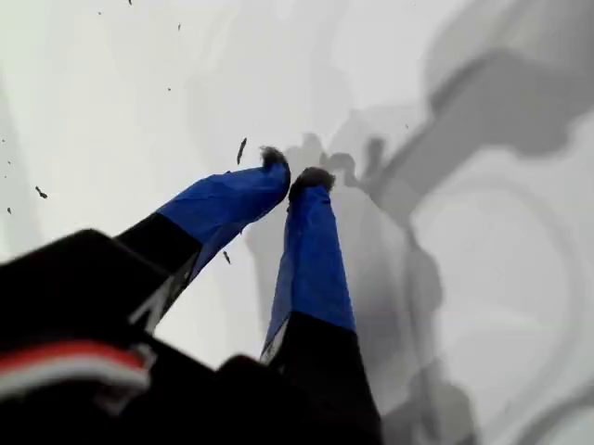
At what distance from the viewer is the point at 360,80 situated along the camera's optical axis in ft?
0.543

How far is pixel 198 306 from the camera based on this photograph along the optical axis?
0.753 ft

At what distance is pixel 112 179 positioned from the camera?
0.240m

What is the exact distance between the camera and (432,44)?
15.2 centimetres

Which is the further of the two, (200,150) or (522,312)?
(200,150)

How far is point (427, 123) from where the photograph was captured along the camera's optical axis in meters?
0.157

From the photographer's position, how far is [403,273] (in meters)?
0.172

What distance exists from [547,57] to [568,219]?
50 mm

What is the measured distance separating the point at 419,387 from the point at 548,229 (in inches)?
2.98

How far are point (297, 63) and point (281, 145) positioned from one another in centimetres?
3.2

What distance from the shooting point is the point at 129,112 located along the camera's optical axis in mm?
226

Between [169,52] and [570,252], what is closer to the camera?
[570,252]

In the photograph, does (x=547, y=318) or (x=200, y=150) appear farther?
(x=200, y=150)

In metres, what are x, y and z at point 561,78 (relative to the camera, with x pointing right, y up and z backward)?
(0.079, 0.043, -0.136)

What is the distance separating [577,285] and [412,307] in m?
0.054

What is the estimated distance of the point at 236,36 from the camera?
18.8cm

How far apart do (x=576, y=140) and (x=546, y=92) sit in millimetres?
17

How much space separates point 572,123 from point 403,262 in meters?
0.070

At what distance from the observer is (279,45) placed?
17.9cm

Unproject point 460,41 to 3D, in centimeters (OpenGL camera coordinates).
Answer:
(5.3, 5.8, -14.7)

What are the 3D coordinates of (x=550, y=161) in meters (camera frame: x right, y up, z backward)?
(0.079, 0.019, -0.142)
